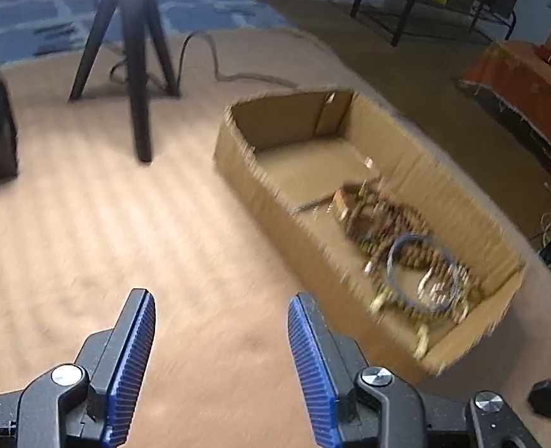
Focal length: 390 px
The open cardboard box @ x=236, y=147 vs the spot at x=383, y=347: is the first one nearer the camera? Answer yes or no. No.
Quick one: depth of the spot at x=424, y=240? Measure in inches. Roughly 13.0 inches.
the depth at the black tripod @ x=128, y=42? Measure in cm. Roughly 29.0 centimeters.
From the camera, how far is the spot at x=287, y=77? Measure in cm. Roughly 50.9 centimeters.
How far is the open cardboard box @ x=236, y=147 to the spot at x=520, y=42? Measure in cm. Roughly 190.8 centimeters.
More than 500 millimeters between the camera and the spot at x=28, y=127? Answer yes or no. No.
